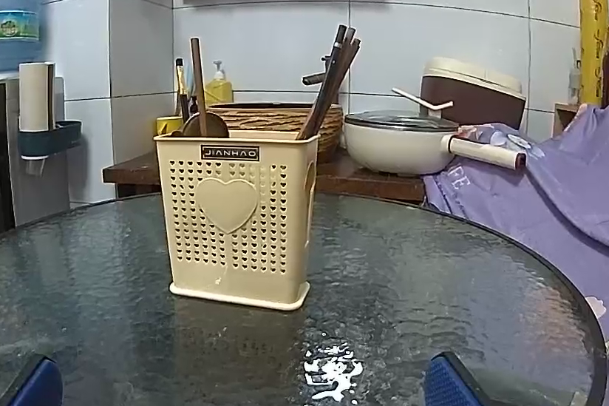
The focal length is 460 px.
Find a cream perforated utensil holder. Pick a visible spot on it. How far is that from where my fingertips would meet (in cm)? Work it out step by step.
Where the fingertips would meet: pixel (244, 349), depth ≈ 12.9 cm
Cream perforated utensil holder: pixel (239, 196), depth ≈ 39.5 cm
Forward = object depth − fingertip depth = 39.5 − 12.9 = 26.6 cm
Right of the fingertips ≈ -0.2 cm
Down from the fingertips ≈ -6.1 cm
Total distance = √(forward² + right² + down²) = √(26.6² + (-0.2)² + (-6.1)²) = 27.3 cm
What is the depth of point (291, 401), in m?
0.29
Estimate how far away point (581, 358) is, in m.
0.30
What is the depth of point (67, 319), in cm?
40.2
